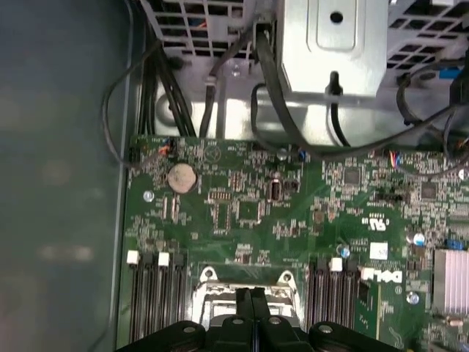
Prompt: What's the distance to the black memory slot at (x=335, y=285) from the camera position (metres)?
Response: Depth: 0.206 metres.

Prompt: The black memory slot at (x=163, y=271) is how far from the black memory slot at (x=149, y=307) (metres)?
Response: The distance is about 0.028 metres.

